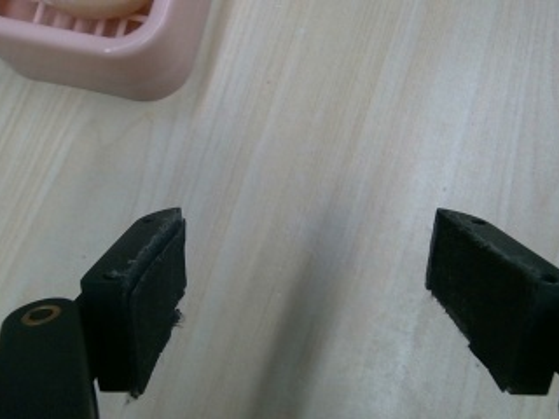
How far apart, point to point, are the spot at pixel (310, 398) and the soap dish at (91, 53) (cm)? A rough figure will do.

Around 15 centimetres

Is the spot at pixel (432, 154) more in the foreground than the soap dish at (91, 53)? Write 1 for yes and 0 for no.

0

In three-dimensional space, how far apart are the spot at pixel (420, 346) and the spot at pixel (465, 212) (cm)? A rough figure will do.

Around 6 centimetres

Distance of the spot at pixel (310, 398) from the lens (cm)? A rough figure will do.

Around 14 centimetres

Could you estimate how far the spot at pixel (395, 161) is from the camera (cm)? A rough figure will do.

Around 16 centimetres

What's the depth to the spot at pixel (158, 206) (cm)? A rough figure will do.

Around 15 centimetres

